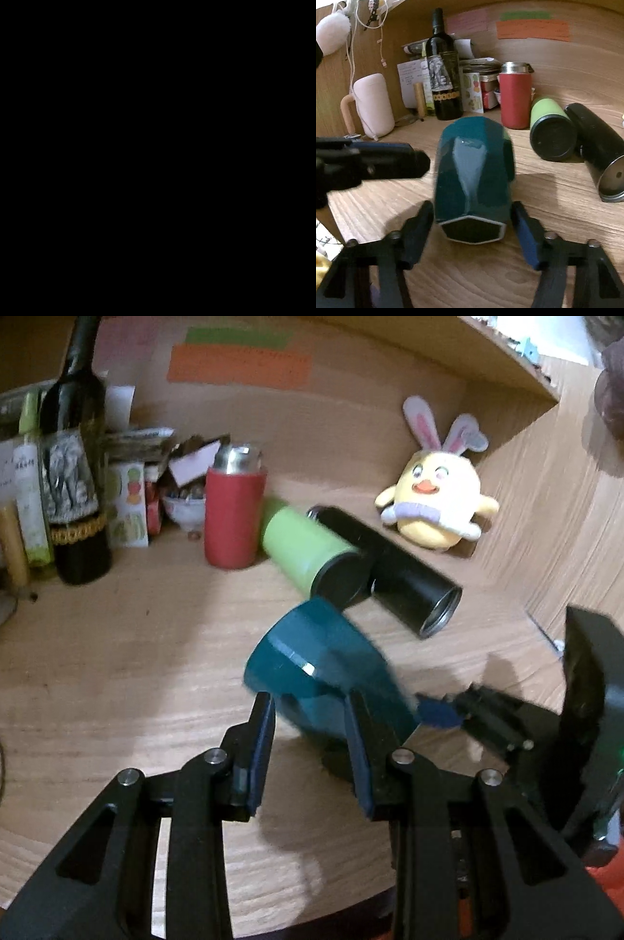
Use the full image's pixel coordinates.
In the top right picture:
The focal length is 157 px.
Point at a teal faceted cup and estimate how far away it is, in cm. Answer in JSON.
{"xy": [473, 180], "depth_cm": 9.4}
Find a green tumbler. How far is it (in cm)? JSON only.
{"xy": [551, 132], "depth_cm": 17.5}
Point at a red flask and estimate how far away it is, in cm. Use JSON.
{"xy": [515, 96], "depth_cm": 25.2}
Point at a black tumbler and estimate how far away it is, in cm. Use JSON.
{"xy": [604, 154], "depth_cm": 11.4}
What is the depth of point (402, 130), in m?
0.352
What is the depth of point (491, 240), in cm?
10.5
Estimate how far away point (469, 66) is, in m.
0.333
